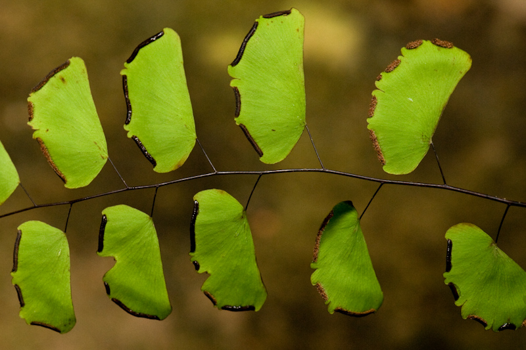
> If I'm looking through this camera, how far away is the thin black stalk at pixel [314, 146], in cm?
Roughly 6 cm.
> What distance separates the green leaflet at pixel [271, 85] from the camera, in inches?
2 in from the camera.
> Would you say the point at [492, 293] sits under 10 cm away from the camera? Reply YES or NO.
YES
